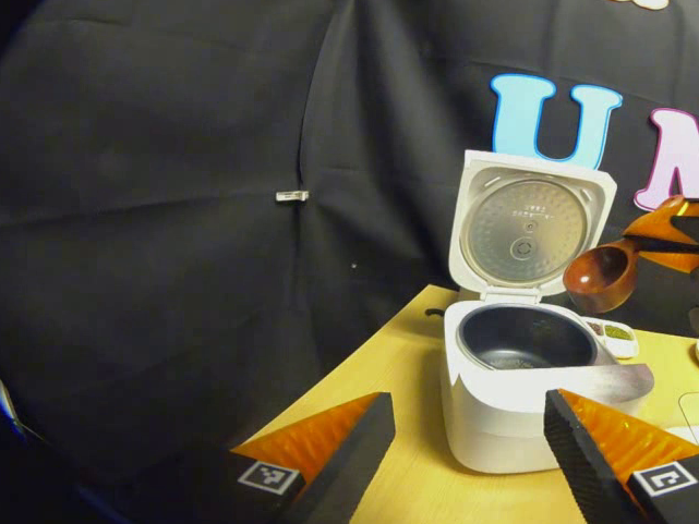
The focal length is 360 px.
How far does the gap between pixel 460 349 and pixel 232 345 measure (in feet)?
2.270

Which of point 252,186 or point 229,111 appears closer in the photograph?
point 229,111

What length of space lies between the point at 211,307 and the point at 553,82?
41.34 inches

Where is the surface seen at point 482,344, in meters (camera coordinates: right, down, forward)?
(0.205, 0.155, 0.515)

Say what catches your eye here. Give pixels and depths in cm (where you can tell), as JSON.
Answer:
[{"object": "spoon", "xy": [600, 273]}, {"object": "cooker", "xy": [518, 373], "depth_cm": 30.8}]

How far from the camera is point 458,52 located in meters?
0.710

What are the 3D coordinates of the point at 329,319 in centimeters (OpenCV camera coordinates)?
(-6.9, 20.4, 109.0)

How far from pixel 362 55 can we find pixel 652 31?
0.795m

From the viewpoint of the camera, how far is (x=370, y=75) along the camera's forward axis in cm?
83.1

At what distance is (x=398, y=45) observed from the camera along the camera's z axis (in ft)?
2.515

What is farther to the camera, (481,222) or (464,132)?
(464,132)

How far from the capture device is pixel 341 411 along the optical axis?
0.439 feet

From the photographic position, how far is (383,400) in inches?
5.70

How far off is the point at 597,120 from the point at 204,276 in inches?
40.66

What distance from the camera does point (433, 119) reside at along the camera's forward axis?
2.641 ft

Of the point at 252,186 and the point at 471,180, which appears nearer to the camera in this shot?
the point at 471,180

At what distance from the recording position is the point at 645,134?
54.8 centimetres

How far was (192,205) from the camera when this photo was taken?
724mm
